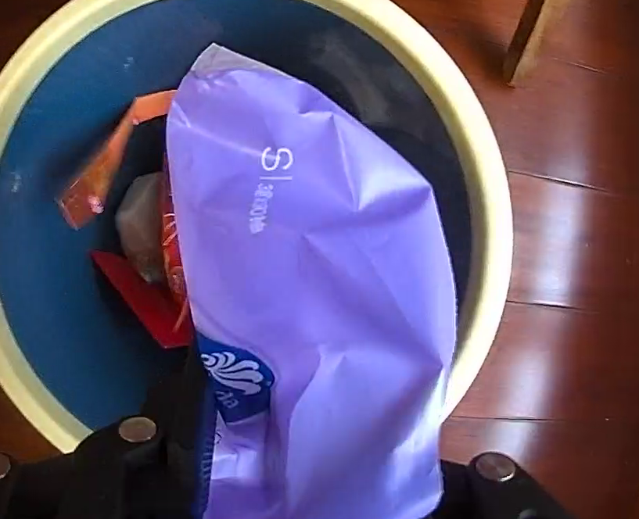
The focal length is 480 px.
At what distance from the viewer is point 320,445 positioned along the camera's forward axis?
8.0 centimetres

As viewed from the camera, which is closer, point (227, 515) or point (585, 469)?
point (227, 515)

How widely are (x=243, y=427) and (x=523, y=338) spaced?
0.460 m

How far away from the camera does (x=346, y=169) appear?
0.285 feet

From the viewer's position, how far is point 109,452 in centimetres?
7.5

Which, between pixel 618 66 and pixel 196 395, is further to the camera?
pixel 618 66

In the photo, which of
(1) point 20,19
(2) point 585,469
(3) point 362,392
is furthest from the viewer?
(2) point 585,469

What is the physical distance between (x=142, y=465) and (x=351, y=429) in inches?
1.51

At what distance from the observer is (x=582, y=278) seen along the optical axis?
1.586 feet

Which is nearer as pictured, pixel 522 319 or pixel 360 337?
pixel 360 337

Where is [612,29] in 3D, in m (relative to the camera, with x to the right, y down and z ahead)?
(0.371, -0.261, 0.458)

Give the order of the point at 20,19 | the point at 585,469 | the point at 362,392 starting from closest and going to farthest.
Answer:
1. the point at 362,392
2. the point at 20,19
3. the point at 585,469

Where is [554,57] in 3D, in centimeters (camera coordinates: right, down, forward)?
(27.1, -21.3, 45.9)

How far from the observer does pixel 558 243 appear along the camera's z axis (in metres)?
0.479

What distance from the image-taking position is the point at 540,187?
18.61 inches

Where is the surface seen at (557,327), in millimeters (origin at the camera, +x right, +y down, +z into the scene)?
(267, 81, 488)

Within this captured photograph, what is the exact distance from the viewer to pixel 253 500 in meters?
0.092

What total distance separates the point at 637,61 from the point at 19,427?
34.56 inches

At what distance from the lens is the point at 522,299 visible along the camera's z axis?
48.5cm

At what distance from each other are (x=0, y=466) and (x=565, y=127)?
54.8 cm

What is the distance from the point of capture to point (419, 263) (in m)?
0.085
